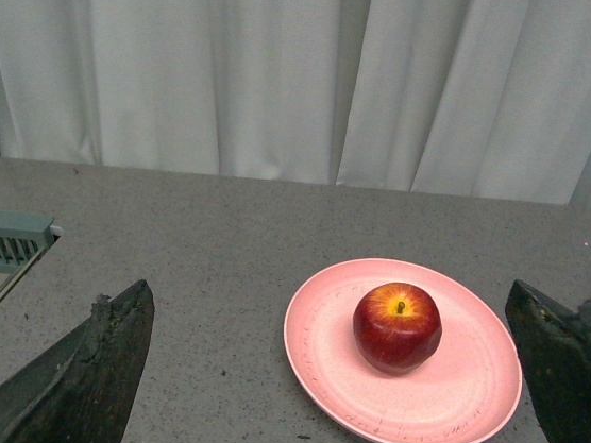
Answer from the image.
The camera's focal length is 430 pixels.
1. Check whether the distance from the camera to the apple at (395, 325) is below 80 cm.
Yes.
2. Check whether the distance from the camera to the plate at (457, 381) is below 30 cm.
No.
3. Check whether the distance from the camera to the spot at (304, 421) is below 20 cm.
No.
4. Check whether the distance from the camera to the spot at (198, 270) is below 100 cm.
Yes.
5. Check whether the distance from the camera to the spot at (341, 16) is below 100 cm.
Yes.
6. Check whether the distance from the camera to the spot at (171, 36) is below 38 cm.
No.
